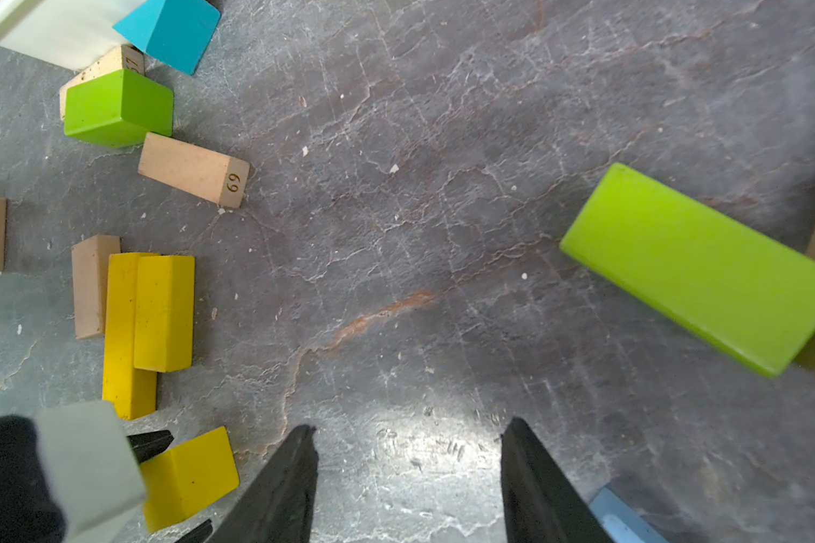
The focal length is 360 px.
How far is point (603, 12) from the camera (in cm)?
13.7
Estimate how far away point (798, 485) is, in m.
0.108
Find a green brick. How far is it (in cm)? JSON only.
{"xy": [742, 289], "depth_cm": 9.3}
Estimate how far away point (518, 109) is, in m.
0.147
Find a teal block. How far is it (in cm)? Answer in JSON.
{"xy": [170, 26], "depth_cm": 20.3}
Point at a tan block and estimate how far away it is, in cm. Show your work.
Location: (192, 168)
Edges: (187, 191), (201, 147)
Span in pixels = sqrt((201 - 187)^2 + (191 - 147)^2) = 46 px
Real span ≈ 2.4 cm
Depth = focal length * real span / span in pixels = 360 * 2.4 / 46 = 18.8 cm
